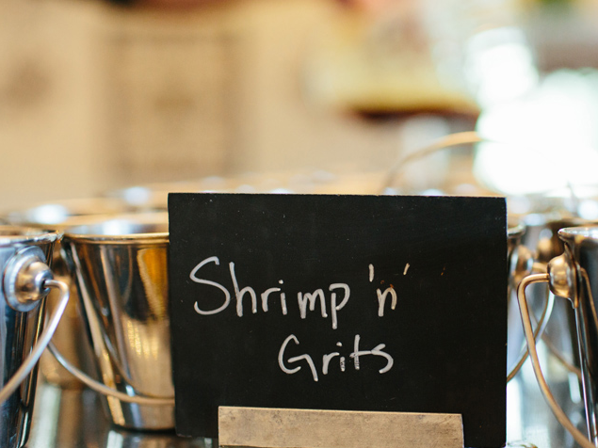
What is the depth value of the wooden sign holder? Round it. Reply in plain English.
In camera coordinates, the wooden sign holder has a depth of 33 centimeters.
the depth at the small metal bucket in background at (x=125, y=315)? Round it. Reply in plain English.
The z-distance from the camera to the small metal bucket in background at (x=125, y=315) is 35 centimeters.
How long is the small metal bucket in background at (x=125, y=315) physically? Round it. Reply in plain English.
The maximum extent of the small metal bucket in background at (x=125, y=315) is roughly 7 centimeters.
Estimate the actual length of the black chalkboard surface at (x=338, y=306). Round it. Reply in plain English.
A ruler laid along the black chalkboard surface at (x=338, y=306) would read about 11 centimeters.
